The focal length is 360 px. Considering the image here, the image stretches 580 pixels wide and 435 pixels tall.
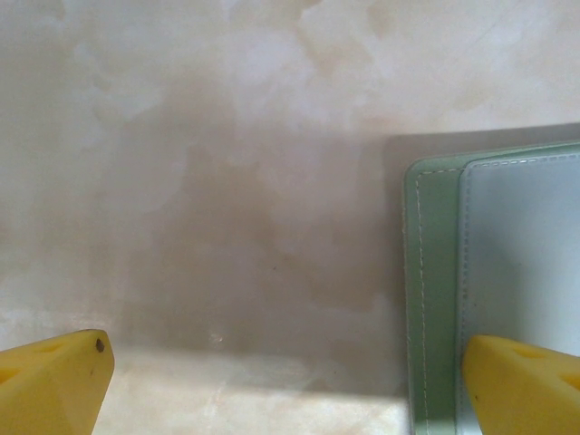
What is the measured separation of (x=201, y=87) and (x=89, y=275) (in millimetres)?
64

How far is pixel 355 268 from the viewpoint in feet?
0.33

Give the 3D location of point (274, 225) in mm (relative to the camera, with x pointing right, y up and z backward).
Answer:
(-3, -1, -99)

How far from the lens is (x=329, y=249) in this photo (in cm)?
9.9

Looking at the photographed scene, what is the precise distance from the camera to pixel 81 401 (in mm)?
82

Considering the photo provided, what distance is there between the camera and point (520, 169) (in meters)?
0.09

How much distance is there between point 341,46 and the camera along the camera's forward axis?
3.59 inches

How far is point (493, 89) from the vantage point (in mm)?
90

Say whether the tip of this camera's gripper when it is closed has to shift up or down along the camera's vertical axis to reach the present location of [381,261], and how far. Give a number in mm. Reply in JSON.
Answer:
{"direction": "up", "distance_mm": 23}

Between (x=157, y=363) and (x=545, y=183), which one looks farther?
(x=157, y=363)

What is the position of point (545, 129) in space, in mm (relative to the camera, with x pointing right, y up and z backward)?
(67, 23, -90)

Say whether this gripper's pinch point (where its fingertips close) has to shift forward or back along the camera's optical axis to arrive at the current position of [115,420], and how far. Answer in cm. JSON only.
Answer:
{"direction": "forward", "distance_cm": 1.9}

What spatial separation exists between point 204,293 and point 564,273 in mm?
96

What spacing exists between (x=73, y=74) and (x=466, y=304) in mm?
123

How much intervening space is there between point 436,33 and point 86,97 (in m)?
0.10

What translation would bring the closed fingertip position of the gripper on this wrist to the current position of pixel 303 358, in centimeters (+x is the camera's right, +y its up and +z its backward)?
(0.5, -0.6, -1.1)

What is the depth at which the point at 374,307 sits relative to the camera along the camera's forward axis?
3.96 inches

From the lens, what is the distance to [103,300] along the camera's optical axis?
107 mm

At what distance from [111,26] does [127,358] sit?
0.10 meters

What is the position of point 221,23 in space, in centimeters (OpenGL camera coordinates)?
(-1.6, 5.2, -9.3)

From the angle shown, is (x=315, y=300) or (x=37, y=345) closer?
(x=37, y=345)

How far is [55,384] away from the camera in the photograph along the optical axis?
0.07 metres

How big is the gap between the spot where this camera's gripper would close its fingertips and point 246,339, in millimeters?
16

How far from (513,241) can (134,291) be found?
4.13 inches

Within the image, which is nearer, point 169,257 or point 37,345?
point 37,345
